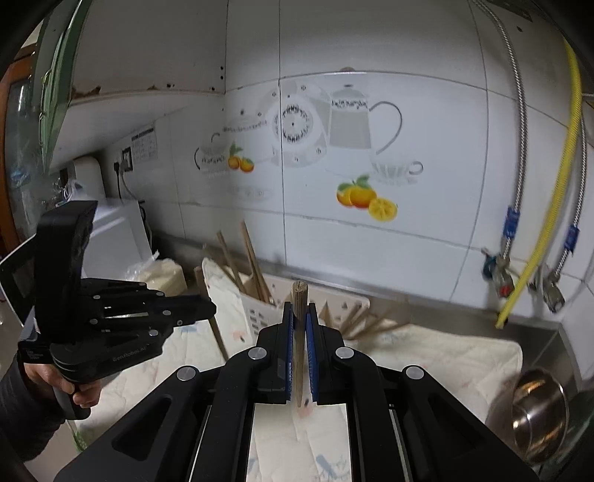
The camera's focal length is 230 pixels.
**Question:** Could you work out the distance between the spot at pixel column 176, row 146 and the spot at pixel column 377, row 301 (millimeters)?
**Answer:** I'd say 571 millimeters.

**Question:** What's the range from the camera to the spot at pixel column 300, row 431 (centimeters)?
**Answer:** About 26.2 centimeters.

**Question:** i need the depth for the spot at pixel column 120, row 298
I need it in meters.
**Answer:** 0.148 meters from the camera.

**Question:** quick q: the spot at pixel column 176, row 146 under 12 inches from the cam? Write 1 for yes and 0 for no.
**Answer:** 0

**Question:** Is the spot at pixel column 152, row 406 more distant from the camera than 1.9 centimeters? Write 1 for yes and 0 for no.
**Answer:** 1

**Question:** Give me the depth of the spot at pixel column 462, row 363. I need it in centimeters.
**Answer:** It's about 31.0 centimeters away.

